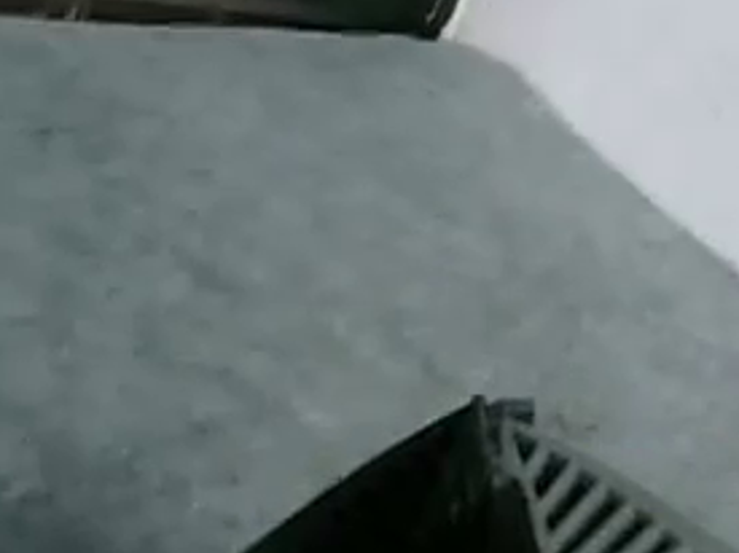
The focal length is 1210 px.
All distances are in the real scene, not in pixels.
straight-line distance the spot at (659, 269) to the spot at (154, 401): 0.253 m.
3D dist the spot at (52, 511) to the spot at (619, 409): 0.194 m.
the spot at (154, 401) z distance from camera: 0.330 m.
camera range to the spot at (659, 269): 0.505 m.
